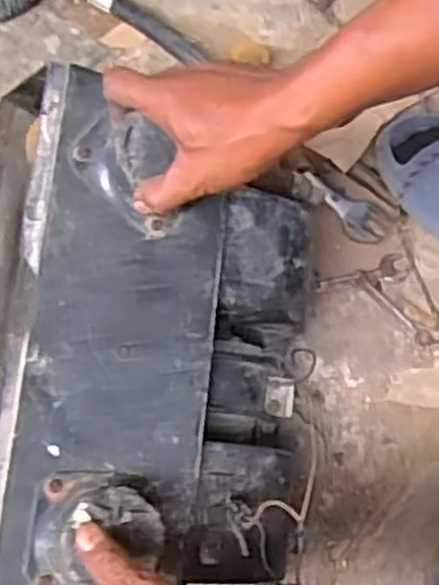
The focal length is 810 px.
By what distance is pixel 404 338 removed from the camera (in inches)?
31.27

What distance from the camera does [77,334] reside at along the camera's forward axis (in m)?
0.551

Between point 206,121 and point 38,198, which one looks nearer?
point 206,121

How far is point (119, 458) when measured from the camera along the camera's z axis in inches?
21.59

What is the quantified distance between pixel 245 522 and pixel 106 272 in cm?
20.1

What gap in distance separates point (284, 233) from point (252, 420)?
0.159m

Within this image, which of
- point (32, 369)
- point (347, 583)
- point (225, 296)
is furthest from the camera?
point (347, 583)

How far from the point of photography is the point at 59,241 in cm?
55.7

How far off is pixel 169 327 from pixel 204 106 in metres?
0.162

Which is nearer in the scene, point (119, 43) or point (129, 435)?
point (129, 435)

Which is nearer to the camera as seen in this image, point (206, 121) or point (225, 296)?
point (206, 121)

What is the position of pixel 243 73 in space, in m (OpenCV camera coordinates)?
(0.016, -0.133, 0.502)

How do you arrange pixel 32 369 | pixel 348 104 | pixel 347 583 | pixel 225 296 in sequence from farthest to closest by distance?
pixel 347 583, pixel 225 296, pixel 32 369, pixel 348 104

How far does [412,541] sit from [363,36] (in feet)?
1.509

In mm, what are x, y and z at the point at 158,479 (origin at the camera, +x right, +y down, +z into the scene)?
(-42, 130, 557)

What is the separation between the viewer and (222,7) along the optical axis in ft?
3.103

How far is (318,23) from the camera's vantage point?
94.1 centimetres

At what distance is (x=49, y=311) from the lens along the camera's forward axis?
0.547 metres

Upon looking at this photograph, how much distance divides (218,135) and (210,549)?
11.59 inches

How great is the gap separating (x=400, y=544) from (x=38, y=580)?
34.4 centimetres

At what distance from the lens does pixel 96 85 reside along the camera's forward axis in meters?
0.586

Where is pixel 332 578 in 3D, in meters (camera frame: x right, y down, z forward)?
(0.103, 0.260, 0.711)

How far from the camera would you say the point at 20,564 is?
1.663ft
